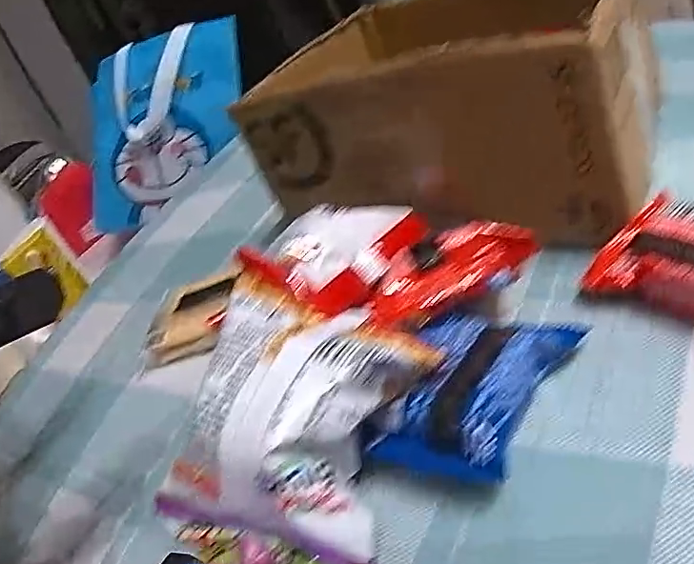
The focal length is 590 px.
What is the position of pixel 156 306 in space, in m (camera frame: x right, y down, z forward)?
(-0.152, 0.014, 0.451)

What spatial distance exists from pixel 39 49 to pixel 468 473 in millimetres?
3716

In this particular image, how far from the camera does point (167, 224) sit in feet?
1.942

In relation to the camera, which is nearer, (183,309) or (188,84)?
(183,309)

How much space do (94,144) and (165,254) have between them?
0.421 metres

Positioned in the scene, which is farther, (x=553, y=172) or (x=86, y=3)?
(x=86, y=3)

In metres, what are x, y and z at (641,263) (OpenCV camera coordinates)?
(0.121, -0.011, 0.222)

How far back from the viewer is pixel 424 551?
0.626 ft

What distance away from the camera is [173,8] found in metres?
2.466

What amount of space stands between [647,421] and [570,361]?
46 mm

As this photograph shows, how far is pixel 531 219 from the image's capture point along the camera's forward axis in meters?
0.282

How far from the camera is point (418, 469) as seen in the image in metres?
0.202

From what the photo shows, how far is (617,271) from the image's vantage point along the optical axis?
0.760 ft

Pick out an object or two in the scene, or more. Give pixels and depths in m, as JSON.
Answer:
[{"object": "blue pack", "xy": [475, 398], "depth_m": 0.196}, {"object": "white bag", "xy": [304, 370], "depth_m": 0.185}, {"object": "open brown cardboard box", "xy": [475, 122], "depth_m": 0.260}]

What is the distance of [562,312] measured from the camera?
253mm

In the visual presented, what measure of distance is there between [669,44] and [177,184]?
63.2cm

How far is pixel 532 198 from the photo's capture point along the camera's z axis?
0.273 meters

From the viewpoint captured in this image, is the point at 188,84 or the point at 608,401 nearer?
the point at 608,401
